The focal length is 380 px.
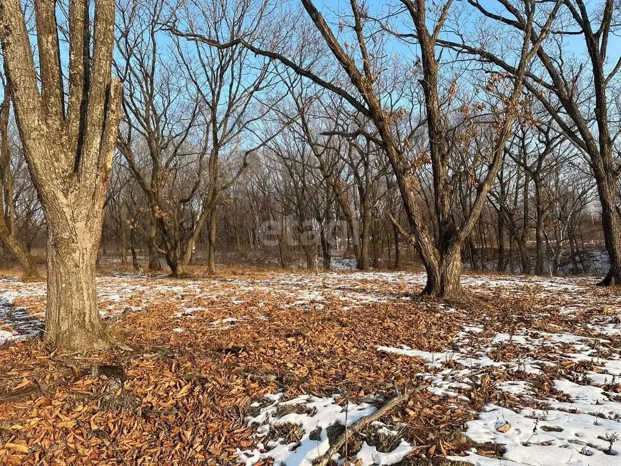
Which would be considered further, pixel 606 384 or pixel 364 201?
pixel 364 201

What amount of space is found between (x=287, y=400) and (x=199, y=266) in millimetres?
18652

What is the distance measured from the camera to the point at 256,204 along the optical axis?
39500 mm

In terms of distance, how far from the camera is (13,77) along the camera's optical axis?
4074 mm

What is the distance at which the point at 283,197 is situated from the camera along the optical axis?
3262 centimetres

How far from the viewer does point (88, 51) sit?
4.71 metres

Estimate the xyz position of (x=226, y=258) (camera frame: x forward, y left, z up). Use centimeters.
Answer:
(3750, 822, -246)

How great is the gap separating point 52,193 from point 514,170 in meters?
24.1

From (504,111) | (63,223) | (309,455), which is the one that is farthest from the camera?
(504,111)

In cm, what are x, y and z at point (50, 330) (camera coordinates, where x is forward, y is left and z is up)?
(436, 296, -111)

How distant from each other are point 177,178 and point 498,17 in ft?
95.3

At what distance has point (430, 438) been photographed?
276cm

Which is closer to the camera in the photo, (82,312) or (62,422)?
(62,422)

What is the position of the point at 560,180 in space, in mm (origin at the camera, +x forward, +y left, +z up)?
(24375, -15918, 3338)

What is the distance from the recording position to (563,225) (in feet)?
66.6

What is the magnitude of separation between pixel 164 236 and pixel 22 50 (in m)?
10.0

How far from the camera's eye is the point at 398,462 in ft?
8.40

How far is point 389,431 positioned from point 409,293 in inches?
230

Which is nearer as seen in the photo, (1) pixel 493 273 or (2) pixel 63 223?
(2) pixel 63 223

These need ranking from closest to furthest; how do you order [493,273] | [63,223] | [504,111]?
[63,223], [504,111], [493,273]

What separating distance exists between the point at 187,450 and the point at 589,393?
347cm

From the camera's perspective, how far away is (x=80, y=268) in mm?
4348

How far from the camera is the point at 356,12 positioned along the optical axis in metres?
7.64
